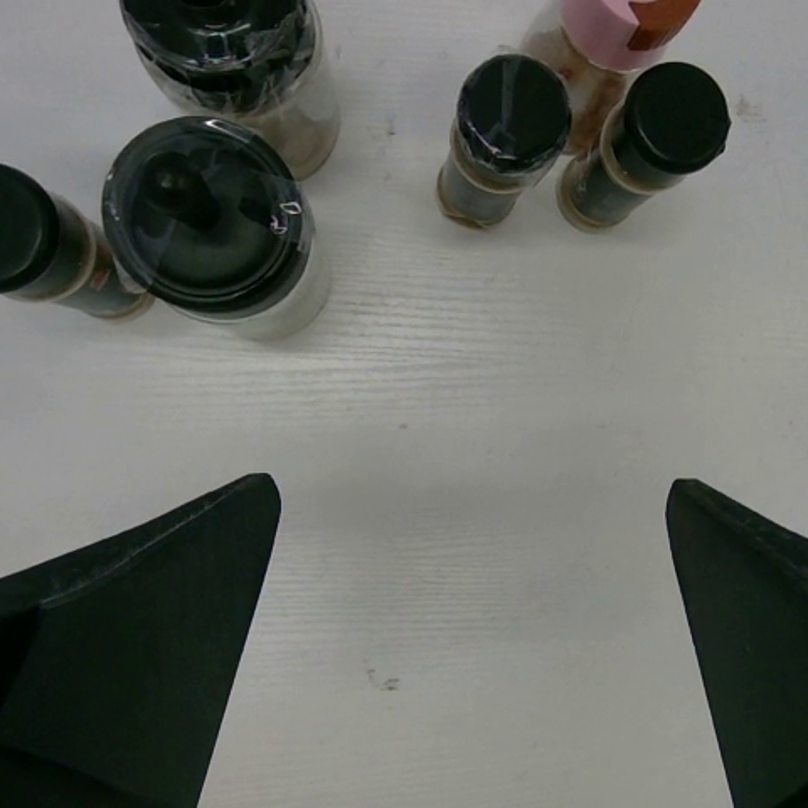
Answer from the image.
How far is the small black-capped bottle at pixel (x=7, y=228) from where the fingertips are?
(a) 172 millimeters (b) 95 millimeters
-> (a)
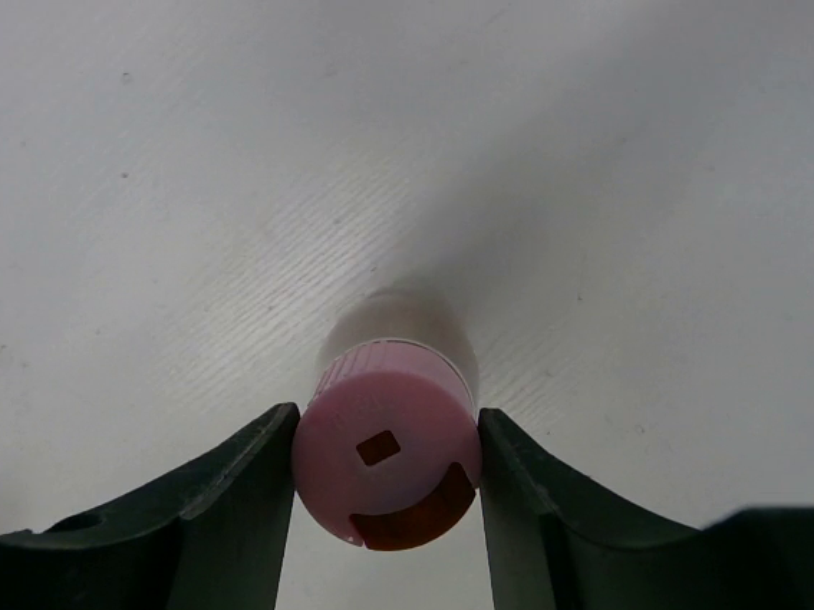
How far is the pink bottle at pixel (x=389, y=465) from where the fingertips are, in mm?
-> 20 millimeters
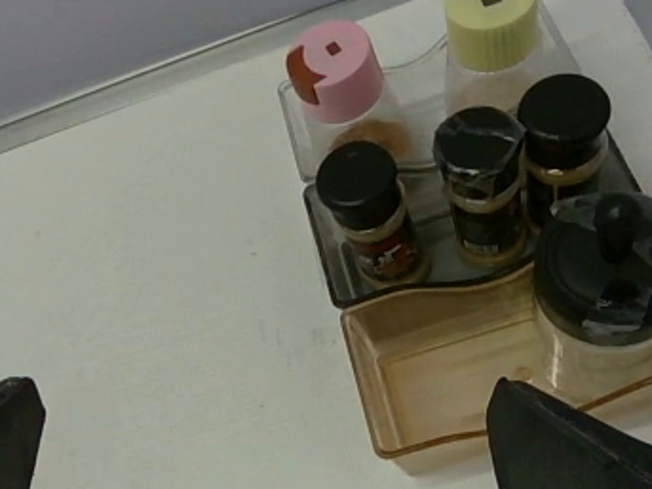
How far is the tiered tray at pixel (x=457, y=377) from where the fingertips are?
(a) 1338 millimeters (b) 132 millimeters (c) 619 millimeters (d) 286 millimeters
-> (d)
